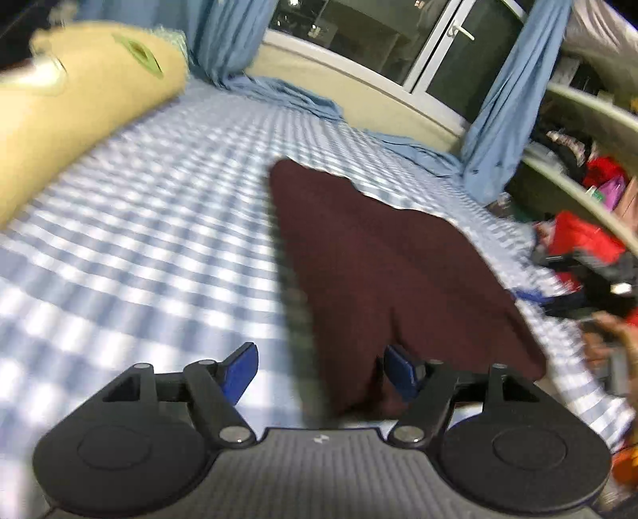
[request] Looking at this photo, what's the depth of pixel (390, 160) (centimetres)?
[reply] 97.2cm or so.
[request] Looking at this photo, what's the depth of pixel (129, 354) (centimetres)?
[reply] 14.0cm or so.
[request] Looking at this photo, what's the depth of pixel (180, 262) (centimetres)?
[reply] 21.5cm or so.
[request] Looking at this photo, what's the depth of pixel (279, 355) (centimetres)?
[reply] 19.1cm or so.
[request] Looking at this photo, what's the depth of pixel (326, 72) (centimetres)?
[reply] 110.7cm or so.
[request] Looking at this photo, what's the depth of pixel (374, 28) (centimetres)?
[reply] 106.4cm or so.
